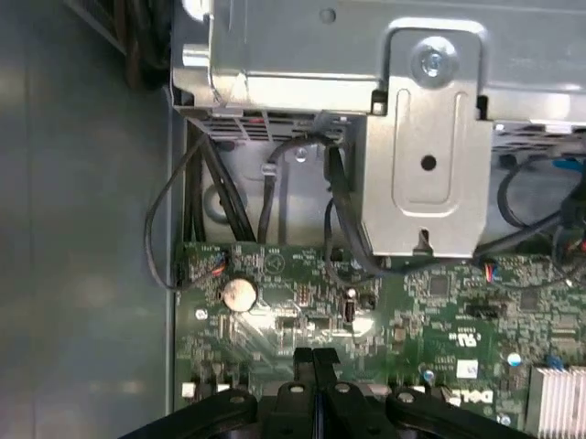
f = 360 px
depth reading for point (467,98) ... 14 cm
deeper of point (299,210) and point (561,208) ... point (299,210)
measured depth of point (244,402) ... 10 cm
real distance point (561,208) to point (50,360) ... 23 cm
